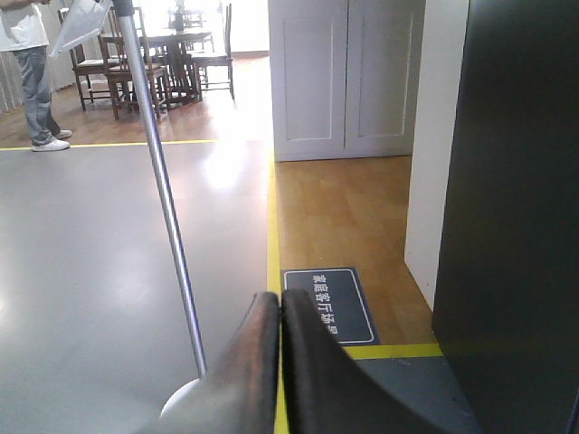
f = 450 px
How far does the camera sit from the point at x=446, y=165? Roughly is fine. Don't use digits. One hundred thirty-five centimetres
Do you think the point at x=297, y=153 or the point at x=58, y=208 is closer to the camera? The point at x=58, y=208
What distance is the point at x=201, y=352 from the camera at? Roughly is fine. Don't use digits. One hundred six centimetres
Is the point at x=426, y=147 out past 80 centimetres from the camera? Yes
Can you tell how far the point at x=148, y=96 is from the camera? Roughly is fine. Don't use digits. Seventy-nine centimetres
How far away from the viewer does the point at x=475, y=305 sit? Roughly is fine. Don't use digits. One hundred ten centimetres
